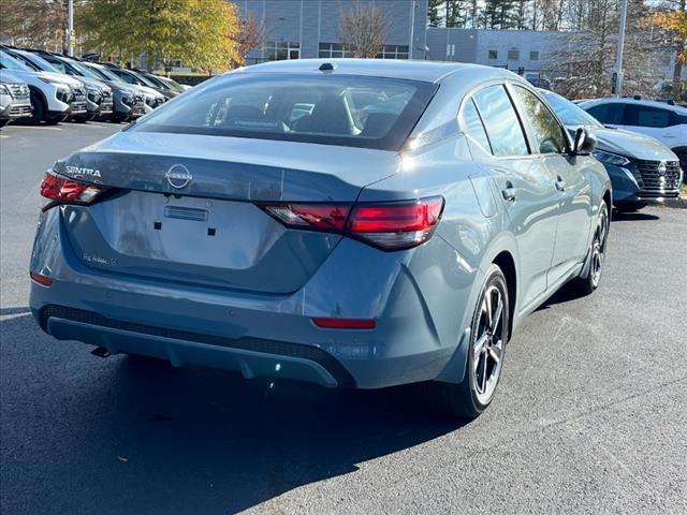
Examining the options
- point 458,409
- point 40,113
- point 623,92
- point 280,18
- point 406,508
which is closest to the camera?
point 406,508

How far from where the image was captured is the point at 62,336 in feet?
12.4

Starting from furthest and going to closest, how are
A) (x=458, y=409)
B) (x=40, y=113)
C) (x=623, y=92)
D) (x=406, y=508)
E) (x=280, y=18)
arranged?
(x=280, y=18)
(x=623, y=92)
(x=40, y=113)
(x=458, y=409)
(x=406, y=508)

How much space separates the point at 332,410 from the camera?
4320 mm

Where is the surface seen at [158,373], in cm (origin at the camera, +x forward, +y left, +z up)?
(475, 105, -66)

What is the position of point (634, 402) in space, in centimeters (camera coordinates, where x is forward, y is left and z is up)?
(455, -157, -79)

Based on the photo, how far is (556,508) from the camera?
3.37 m

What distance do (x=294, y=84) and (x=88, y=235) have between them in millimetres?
1424

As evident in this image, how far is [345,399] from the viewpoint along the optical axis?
447cm

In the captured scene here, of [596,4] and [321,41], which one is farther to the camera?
[321,41]

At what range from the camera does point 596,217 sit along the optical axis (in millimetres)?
6555

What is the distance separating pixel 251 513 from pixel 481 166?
76.7 inches

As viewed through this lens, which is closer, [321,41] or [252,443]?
[252,443]

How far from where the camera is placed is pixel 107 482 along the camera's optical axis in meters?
3.47

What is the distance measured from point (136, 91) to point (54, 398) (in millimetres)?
23490

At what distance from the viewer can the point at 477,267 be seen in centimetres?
379

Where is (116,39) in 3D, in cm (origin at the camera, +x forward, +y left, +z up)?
(3769, 1017, 978)

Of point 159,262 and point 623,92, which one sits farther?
point 623,92

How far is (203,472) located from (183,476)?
0.09 meters

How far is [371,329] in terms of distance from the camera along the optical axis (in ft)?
10.9

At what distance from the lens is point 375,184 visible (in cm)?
332

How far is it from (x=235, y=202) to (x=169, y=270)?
42 cm

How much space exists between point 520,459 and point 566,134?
9.13ft
